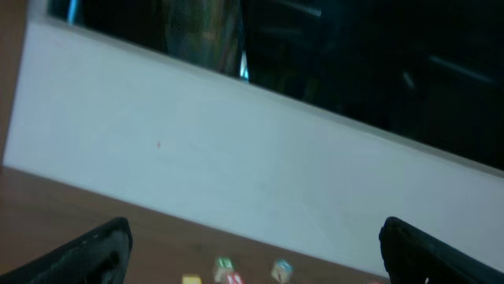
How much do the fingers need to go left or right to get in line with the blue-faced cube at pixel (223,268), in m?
Roughly 0.058 m left for the blue-faced cube at pixel (223,268).
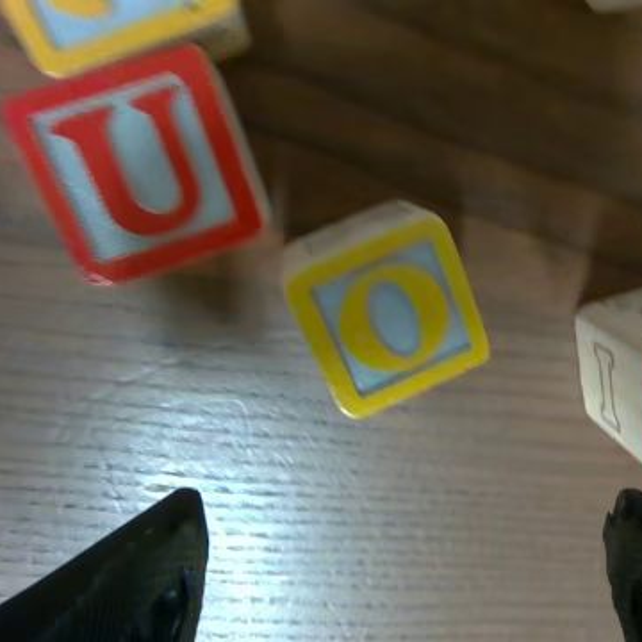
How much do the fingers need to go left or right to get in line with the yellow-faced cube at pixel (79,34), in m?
Roughly 0.045 m left for the yellow-faced cube at pixel (79,34).
